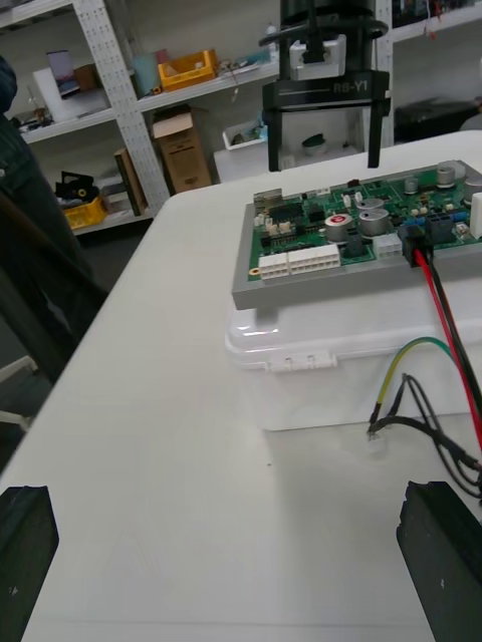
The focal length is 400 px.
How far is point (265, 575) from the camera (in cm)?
25.5
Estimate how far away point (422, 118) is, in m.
2.323
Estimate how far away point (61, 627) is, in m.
0.257
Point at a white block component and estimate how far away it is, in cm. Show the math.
Position in the image: (387, 246)
Edge pixels: (374, 248), (400, 243)
Size in pixels = √((400 − 374)² + (248 − 243)²) = 26 px
Physical size ≈ 1.6 cm
Depth = focal length × physical size ÷ size in pixels = 400 × 1.6 ÷ 26 = 24.6 cm
